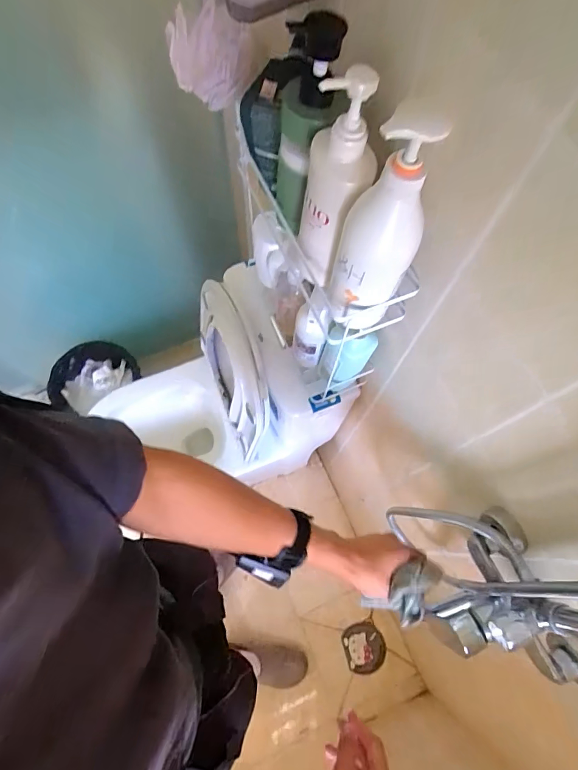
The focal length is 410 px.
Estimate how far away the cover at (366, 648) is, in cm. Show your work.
Endpoints: (364, 620), (364, 675)
True size ≈ 18.7 cm
Apparent size = 675 - 620 = 55 px
Distance from the camera = focal length × true size / apparent size = 410 × 18.7 / 55 = 139.4 cm
